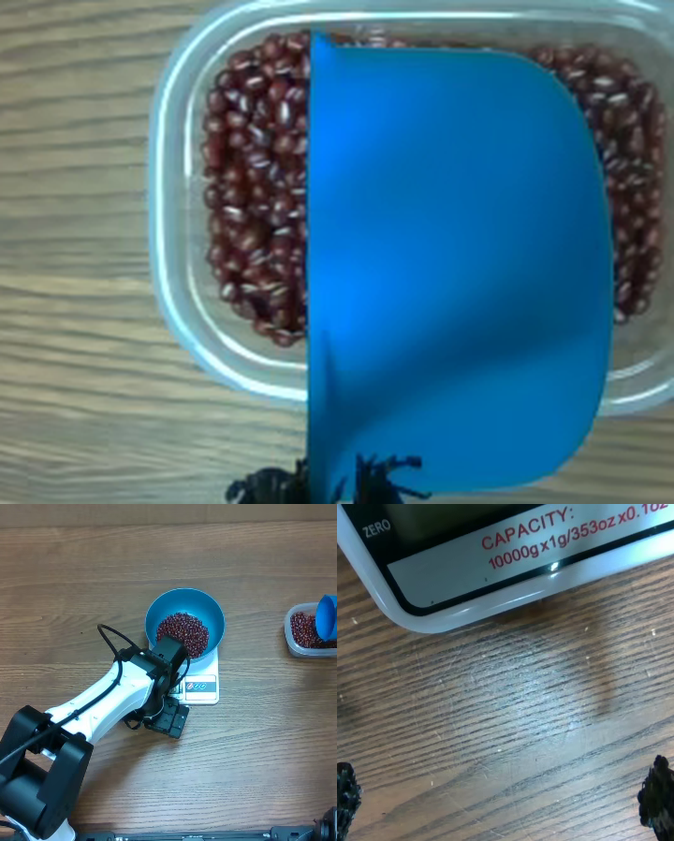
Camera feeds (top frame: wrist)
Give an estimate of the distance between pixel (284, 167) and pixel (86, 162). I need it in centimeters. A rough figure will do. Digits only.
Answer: 10
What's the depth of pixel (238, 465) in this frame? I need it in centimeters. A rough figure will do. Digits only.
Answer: 31
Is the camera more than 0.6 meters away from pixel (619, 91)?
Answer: no
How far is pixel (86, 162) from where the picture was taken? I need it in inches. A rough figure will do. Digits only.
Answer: 12
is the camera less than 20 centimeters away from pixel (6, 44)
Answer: no
